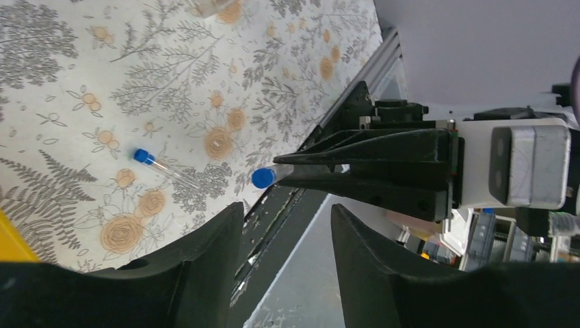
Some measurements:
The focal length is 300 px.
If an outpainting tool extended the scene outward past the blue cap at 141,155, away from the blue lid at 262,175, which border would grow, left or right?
left
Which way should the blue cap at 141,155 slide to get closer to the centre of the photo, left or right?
right
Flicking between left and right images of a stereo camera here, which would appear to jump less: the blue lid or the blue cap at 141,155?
the blue cap
